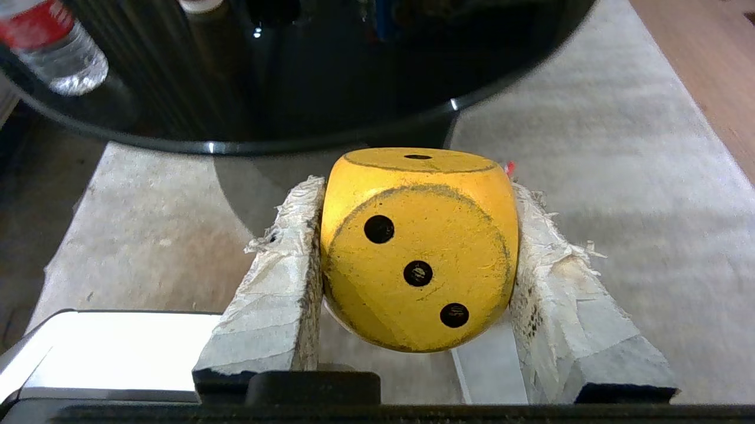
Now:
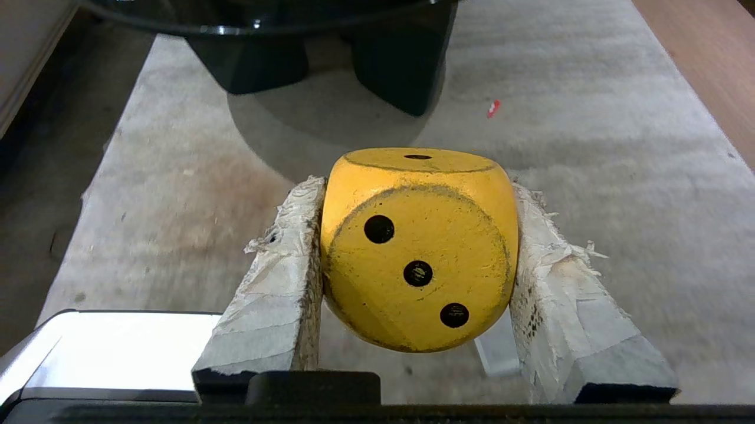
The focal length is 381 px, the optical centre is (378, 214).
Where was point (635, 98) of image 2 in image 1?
[665, 161]
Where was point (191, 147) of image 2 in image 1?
[170, 211]
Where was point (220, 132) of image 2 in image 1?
[203, 194]
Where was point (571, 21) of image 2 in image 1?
[591, 67]
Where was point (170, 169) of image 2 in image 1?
[146, 237]
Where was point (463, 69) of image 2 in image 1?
[473, 123]
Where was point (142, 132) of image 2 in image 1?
[117, 191]
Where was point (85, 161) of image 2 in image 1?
[52, 223]
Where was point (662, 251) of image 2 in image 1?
[703, 358]
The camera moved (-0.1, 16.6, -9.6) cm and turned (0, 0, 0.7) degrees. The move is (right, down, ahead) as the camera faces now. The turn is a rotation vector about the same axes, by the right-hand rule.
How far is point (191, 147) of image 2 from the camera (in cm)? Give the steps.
Match in image 1: (170, 211)
Lens distortion: small
With the camera's turn undone = (170, 211) rotated by (0, 0, -0.7) degrees = (170, 214)
Disparity in y = 214 - 147 = 67 px
Pixels from centre = 214 - 214 = 0 px
Depth = (focal length × move down - pixels from centre × move ahead) / disparity = (381 × 16.6 - 0 × (-9.6)) / 67 = (6324.6 - 0) / 67 = 6324.6 / 67 = 94.4 cm
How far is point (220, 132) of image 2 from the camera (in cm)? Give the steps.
Match in image 1: (203, 194)
Lens distortion: small
With the camera's turn undone = (203, 194) rotated by (0, 0, -0.7) degrees = (203, 196)
Disparity in y = 196 - 132 = 64 px
Pixels from centre = 196 - 214 = -18 px
Depth = (focal length × move down - pixels from centre × move ahead) / disparity = (381 × 16.6 - (-18) × (-9.6)) / 64 = (6324.6 - 172.8) / 64 = 6151.8 / 64 = 96.1 cm
